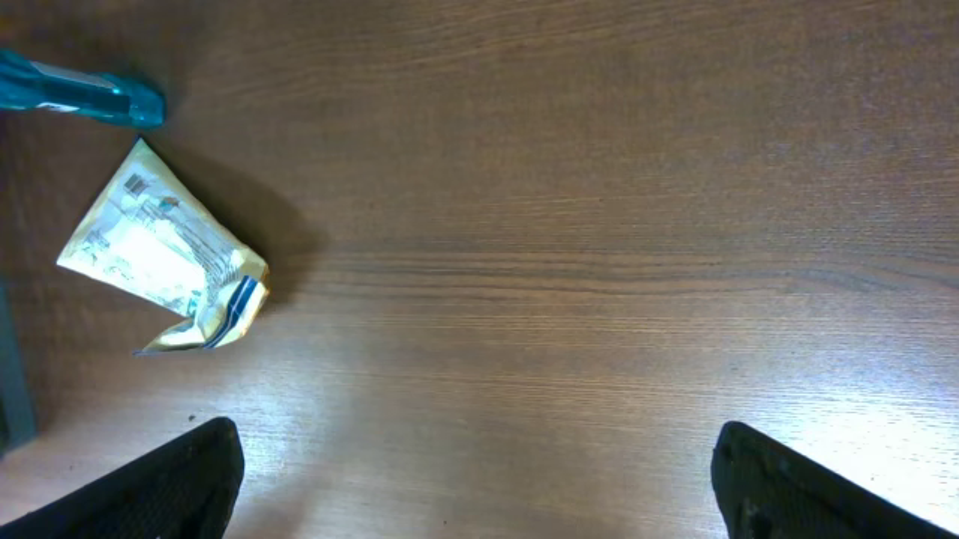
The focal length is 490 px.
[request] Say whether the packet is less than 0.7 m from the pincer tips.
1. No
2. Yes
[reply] 2.
